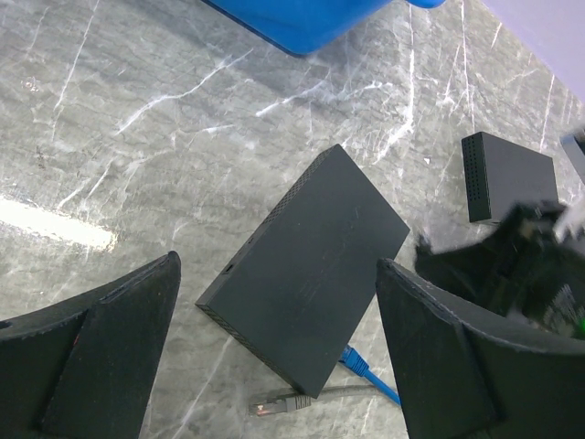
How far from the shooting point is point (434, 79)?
0.407 meters

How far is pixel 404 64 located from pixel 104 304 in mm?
388

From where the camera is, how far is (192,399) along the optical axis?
22.0 cm

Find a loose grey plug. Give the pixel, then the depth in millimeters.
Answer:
(275, 402), 241 millimeters

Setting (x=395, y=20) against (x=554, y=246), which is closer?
(x=554, y=246)

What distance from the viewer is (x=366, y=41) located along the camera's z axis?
0.358 meters

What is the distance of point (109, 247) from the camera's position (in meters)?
0.210

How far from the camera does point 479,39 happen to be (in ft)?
1.561

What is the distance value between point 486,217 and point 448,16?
0.859 feet

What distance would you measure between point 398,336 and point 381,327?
0.199 meters

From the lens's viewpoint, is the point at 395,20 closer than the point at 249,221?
No

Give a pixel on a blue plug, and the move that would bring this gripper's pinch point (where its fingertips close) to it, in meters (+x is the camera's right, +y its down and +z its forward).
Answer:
(356, 365), offset (0.055, 0.089, 0.116)

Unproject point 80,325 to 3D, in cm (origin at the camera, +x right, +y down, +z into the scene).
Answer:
(-4.8, 2.3, 8.1)

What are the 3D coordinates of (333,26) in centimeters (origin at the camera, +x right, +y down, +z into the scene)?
(3.1, -14.2, 25.9)

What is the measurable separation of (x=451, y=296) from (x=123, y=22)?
25.9cm

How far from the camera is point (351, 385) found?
0.919 feet

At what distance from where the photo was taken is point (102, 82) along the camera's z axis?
0.224 metres

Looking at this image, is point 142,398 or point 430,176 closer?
point 142,398

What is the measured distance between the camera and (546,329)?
0.230 metres
